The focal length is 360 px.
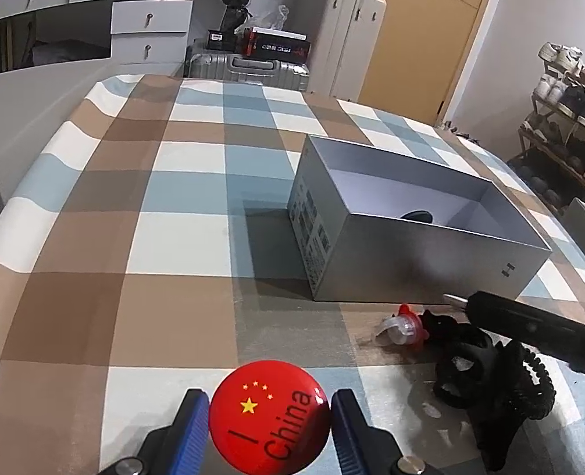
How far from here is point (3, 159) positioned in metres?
0.200

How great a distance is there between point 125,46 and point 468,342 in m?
1.657

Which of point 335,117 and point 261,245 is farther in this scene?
point 335,117

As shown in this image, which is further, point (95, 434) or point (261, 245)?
point (261, 245)

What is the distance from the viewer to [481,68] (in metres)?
2.060

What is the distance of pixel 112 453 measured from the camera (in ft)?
0.374

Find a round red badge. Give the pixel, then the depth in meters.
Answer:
(269, 419), 0.106 meters

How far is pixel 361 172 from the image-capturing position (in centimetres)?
27.1

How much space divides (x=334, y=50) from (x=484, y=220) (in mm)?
1460

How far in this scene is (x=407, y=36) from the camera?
6.470ft

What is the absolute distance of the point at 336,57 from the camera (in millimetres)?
1511

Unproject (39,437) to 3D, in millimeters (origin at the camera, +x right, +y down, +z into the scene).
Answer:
(-110, 80, 107)

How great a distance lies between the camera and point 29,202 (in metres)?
0.209

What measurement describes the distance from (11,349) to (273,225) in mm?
191

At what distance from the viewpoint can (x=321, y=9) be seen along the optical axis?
138.9 centimetres

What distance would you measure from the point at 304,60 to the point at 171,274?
1358mm

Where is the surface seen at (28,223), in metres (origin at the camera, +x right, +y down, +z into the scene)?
(-0.180, -0.019, 0.199)

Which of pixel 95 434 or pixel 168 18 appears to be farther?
pixel 168 18
